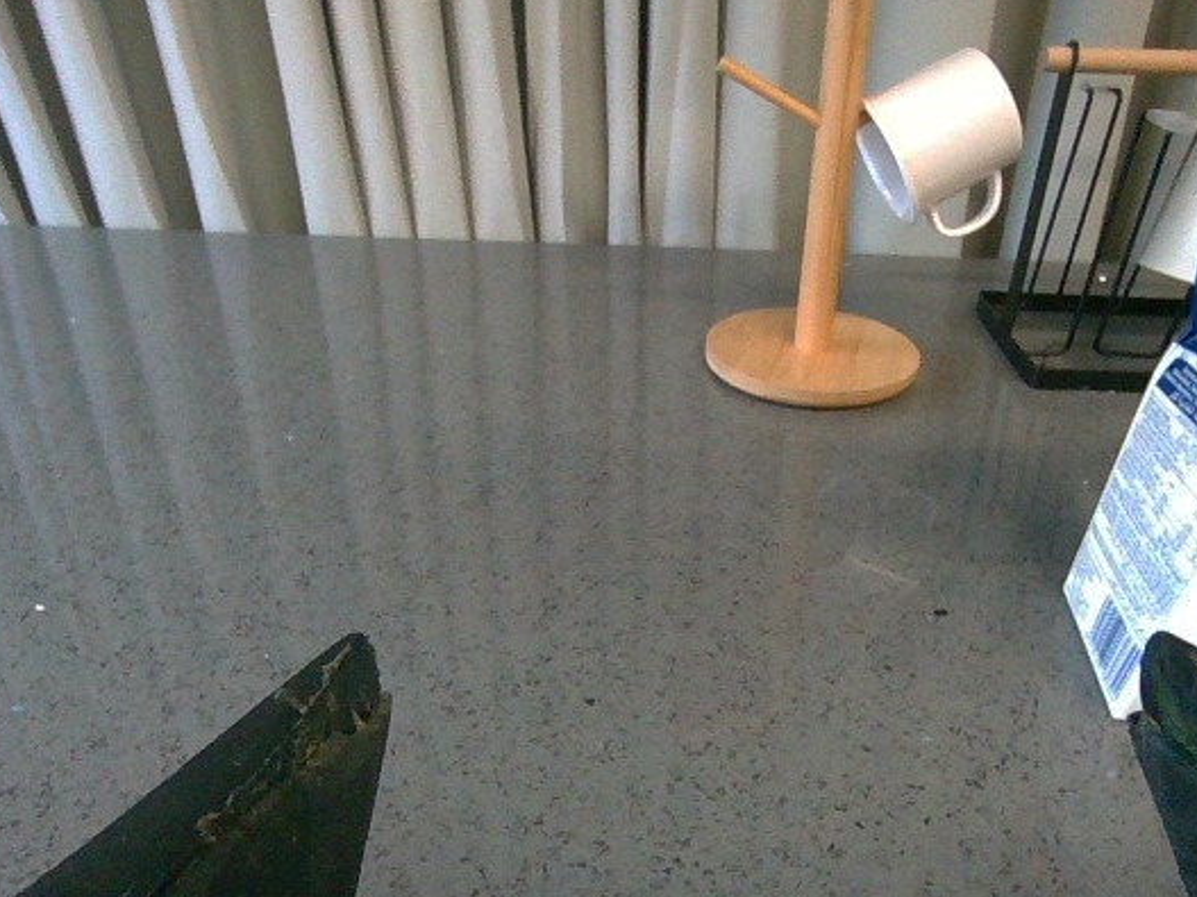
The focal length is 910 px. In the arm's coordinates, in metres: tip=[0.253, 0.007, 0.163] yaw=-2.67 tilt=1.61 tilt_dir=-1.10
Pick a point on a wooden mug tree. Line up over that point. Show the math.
Wooden mug tree: at (823, 151)
Where the gripper would land: below the picture
Offset right in the picture ≈ 0.074 m
Offset up in the picture ≈ 0.414 m
Picture right, in the arm's axes = (cos(yaw), sin(yaw)) = (cos(-2.67), sin(-2.67)) = (-0.891, -0.454)
Picture up, in the arm's axes = (-sin(yaw), cos(yaw)) = (0.454, -0.891)
Move = offset right × picture right + offset up × picture up = 0.074 × (-0.891, -0.454) + 0.414 × (0.454, -0.891) = (0.122, -0.402) m
Goal = tip + move = (0.253, 0.007) + (0.122, -0.402) = (0.375, -0.395) m
Length of the move = √(0.122² + (-0.402)²) = 0.420 m
Lined up before the move (within 0.02 m)? 0.420 ≥ 0.02, so no
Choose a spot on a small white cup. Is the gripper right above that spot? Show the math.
Small white cup: at (941, 132)
Where the gripper would land: below the picture
Offset right in the picture ≈ 0.131 m
Offset up in the picture ≈ 0.399 m
Picture right, in the arm's axes = (cos(yaw), sin(yaw)) = (cos(-2.67), sin(-2.67)) = (-0.891, -0.454)
Picture up, in the arm's axes = (-sin(yaw), cos(yaw)) = (0.454, -0.891)
Move = offset right × picture right + offset up × picture up = 0.131 × (-0.891, -0.454) + 0.399 × (0.454, -0.891) = (0.064, -0.415) m
Goal = tip + move = (0.253, 0.007) + (0.064, -0.415) = (0.317, -0.408) m
Length of the move = √(0.064² + (-0.415)²) = 0.420 m
Lined up (within 0.02 m)? 0.420 ≥ 0.02, so no
